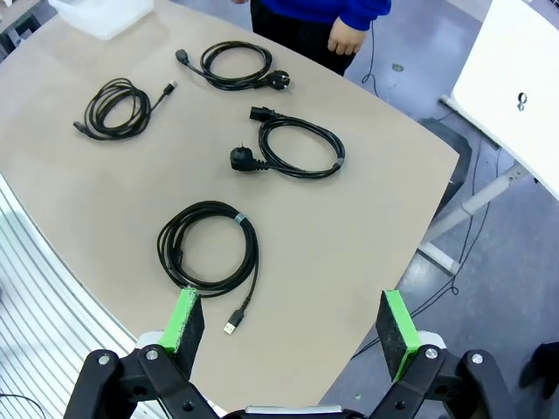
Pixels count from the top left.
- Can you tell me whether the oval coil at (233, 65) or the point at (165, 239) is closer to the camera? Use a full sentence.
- Looking at the oval coil at (233, 65) and the point at (165, 239), what sits nearer the lens is the point at (165, 239).
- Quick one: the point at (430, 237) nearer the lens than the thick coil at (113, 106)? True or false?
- false
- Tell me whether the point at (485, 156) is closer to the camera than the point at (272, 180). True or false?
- false
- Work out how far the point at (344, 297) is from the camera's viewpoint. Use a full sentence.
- The point at (344, 297) is at a depth of 17.5 inches.
